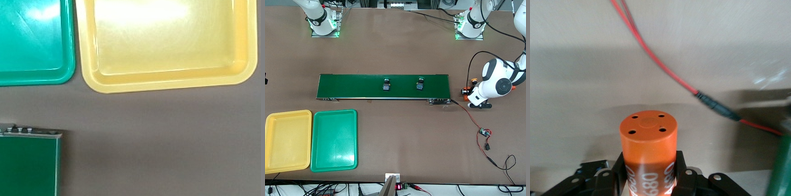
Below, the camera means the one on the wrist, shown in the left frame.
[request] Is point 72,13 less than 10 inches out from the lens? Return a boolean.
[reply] False
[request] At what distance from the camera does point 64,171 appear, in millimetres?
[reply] Looks like 577 millimetres.
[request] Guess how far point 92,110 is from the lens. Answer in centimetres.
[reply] Approximately 56.4 centimetres.
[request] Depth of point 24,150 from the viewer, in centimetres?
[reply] Roughly 49.9 centimetres.
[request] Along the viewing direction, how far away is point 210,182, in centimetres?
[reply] Somewhere near 59.1 centimetres.
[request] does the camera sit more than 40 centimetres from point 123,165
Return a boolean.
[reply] True
